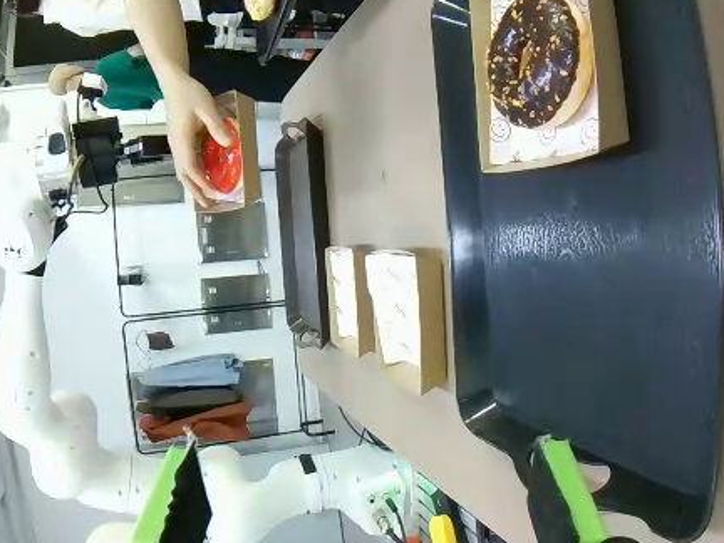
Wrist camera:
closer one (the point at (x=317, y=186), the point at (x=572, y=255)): the point at (x=572, y=255)
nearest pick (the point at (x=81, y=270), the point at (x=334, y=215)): the point at (x=334, y=215)
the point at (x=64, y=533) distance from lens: 3834 millimetres
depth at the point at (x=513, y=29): 371 millimetres
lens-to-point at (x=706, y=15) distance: 261 millimetres
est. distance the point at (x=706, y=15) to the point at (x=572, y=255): 182 millimetres
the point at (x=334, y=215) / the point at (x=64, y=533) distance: 4145 millimetres
